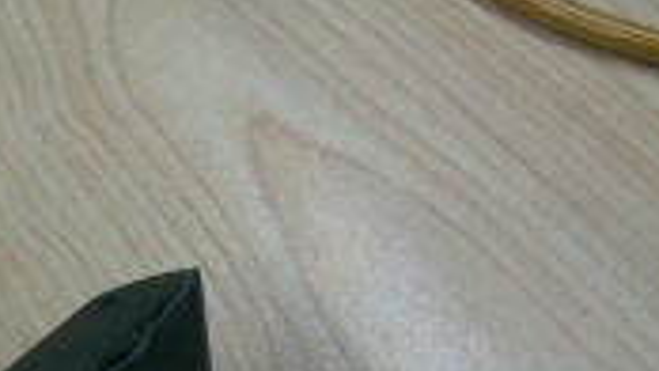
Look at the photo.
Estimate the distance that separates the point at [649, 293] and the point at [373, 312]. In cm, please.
4cm
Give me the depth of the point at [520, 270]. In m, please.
0.11m
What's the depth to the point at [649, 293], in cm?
10cm
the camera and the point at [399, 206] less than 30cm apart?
yes
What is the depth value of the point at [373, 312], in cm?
11cm
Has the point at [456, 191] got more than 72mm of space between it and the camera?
yes
